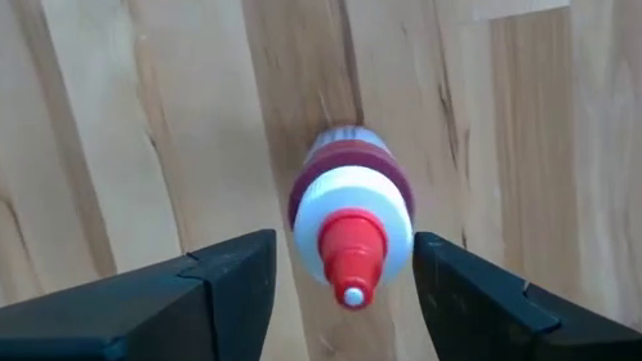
Estimate the camera's range to point x=369, y=299. (Unit: centimeters) 8.2
Estimate the camera's range to point x=83, y=204. (Unit: centimeters) 20.1
Estimate the camera's range to point x=178, y=137. (Unit: centimeters) 19.0
Estimate the camera's range to point x=435, y=23. (Unit: centimeters) 17.3
